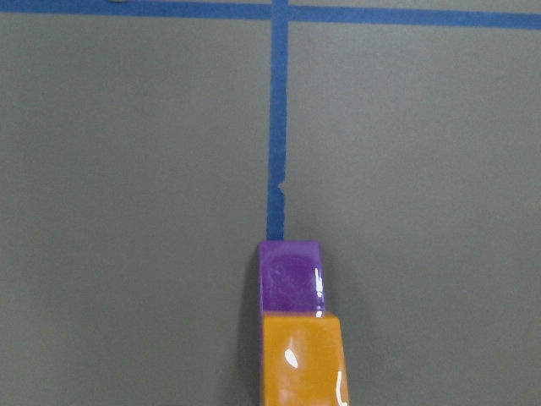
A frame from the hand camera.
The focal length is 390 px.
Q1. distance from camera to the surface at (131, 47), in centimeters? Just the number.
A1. 22.6

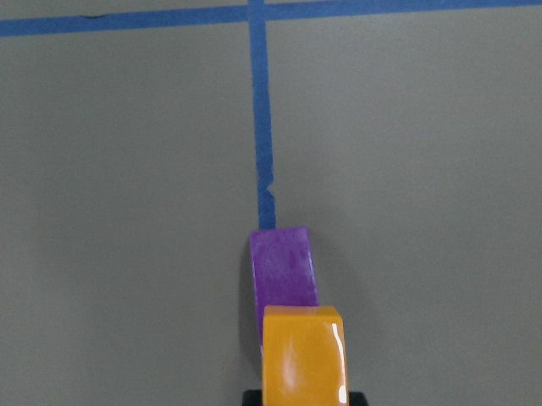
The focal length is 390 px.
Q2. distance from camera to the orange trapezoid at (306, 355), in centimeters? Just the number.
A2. 14.8

